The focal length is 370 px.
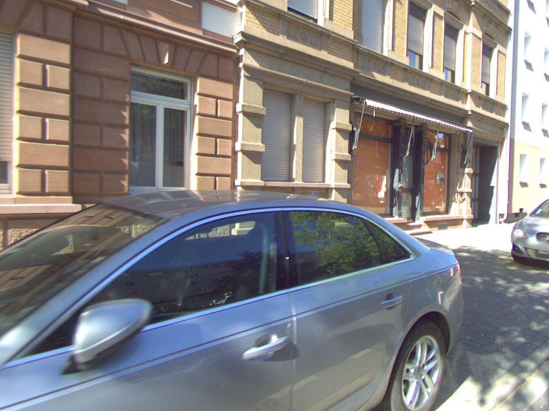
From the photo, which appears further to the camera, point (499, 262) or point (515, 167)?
point (515, 167)

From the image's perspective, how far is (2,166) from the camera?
5808 millimetres

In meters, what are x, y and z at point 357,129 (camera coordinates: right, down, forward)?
(2.24, -1.96, 9.80)

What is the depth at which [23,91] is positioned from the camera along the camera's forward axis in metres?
5.55

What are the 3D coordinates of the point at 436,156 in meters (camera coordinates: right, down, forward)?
(6.04, -1.77, 13.51)

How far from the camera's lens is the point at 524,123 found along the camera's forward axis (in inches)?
661

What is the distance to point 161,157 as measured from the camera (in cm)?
770

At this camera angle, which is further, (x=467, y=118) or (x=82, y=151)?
(x=467, y=118)

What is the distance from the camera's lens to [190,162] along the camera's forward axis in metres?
7.51

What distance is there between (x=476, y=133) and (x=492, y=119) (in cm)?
118

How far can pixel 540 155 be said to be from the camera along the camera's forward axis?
1838 centimetres

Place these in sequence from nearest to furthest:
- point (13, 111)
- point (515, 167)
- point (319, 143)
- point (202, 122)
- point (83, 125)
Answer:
1. point (13, 111)
2. point (83, 125)
3. point (202, 122)
4. point (319, 143)
5. point (515, 167)

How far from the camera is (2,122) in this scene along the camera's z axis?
18.3ft

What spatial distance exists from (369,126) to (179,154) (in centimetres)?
602

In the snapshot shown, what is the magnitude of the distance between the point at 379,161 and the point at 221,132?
5.91 m

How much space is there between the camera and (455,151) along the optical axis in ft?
45.2

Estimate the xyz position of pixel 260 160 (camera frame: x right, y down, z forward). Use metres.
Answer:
(-0.28, -0.94, 8.12)

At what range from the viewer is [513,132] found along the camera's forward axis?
1602 cm

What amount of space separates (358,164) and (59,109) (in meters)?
7.74

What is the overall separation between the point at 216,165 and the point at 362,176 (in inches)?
203

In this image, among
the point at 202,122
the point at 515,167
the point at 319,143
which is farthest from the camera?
the point at 515,167

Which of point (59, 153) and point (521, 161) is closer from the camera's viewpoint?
point (59, 153)

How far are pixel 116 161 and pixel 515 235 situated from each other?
7.81 metres
